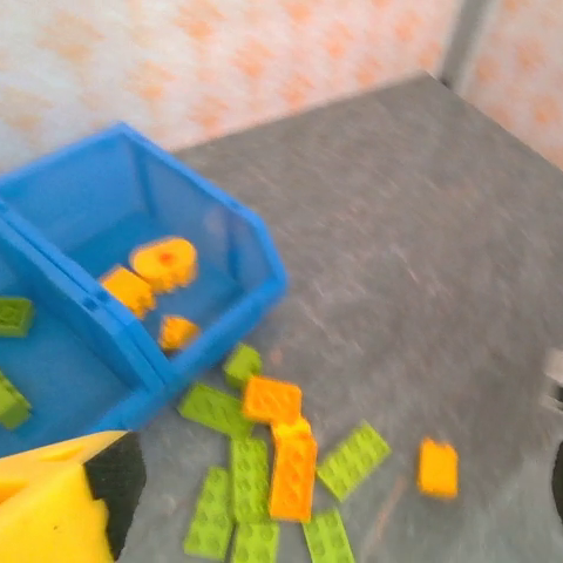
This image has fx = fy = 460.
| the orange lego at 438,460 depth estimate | 41 centimetres |
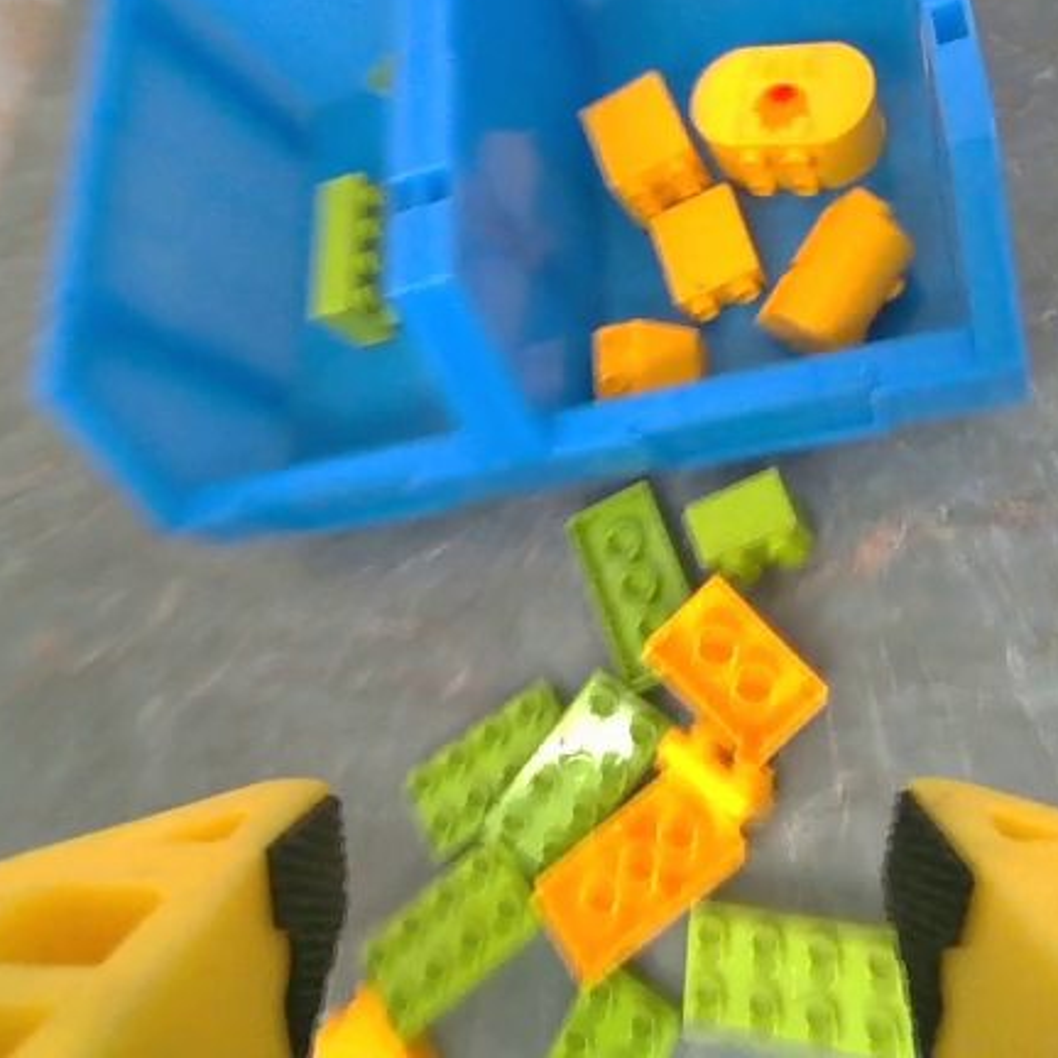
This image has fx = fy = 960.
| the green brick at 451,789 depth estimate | 33 centimetres |
